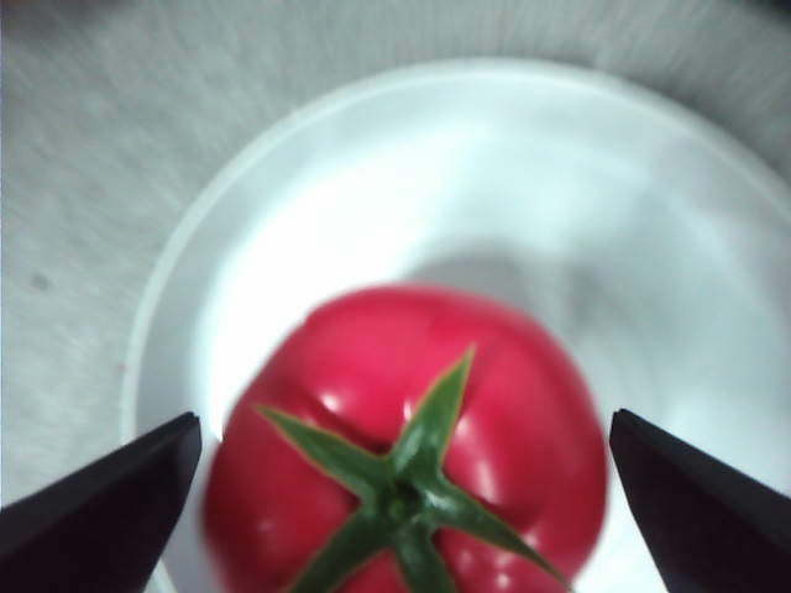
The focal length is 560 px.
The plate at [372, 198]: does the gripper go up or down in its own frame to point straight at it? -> It's up.
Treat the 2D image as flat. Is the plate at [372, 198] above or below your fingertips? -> The plate at [372, 198] appears above the fingertips in the 2D image.
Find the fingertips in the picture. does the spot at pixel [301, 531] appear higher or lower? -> The spot at pixel [301, 531] is lower in the picture.
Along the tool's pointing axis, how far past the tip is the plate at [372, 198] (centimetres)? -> Something like 5.2 centimetres.
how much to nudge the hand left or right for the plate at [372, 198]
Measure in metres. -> Roughly 0.010 metres left.
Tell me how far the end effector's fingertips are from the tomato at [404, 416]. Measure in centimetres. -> I'd put it at 2.5 centimetres.
